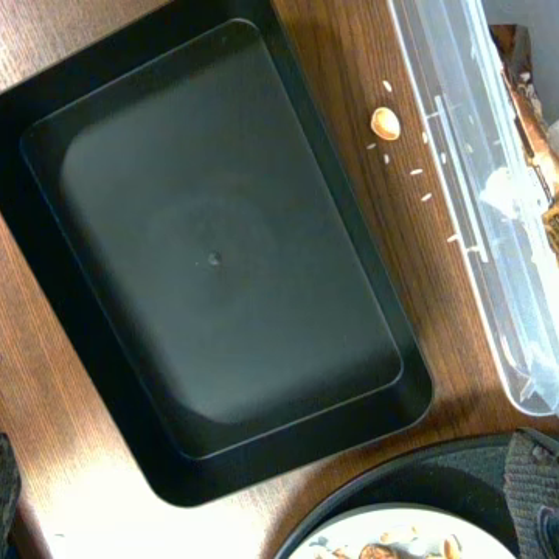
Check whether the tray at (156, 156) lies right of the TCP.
nope
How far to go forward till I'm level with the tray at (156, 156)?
24.5 centimetres
